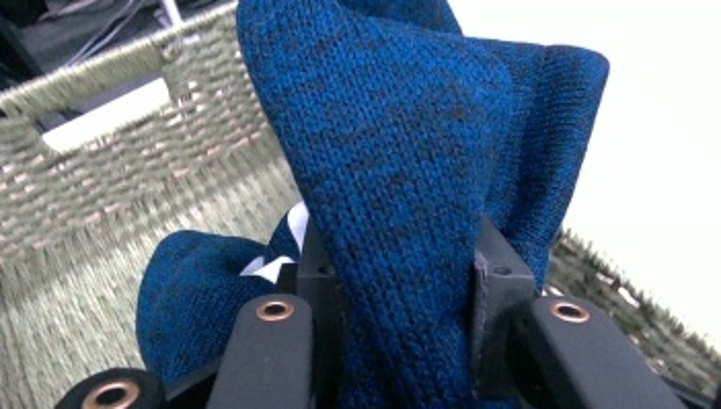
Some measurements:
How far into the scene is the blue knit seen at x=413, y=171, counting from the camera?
Approximately 80 mm.

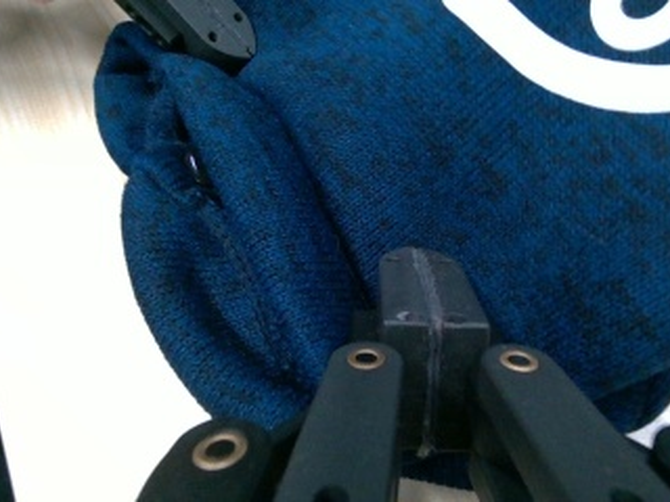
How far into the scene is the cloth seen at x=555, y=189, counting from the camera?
Approximately 91 mm.

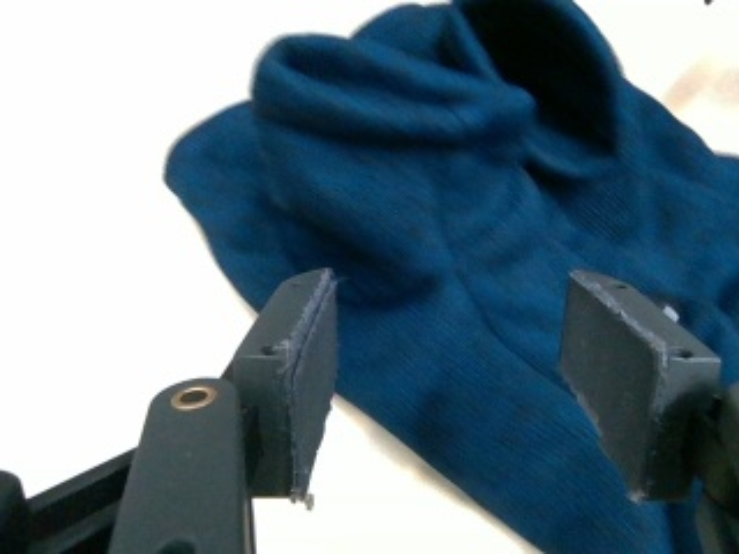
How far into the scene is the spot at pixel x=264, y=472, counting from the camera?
Approximately 76 mm.

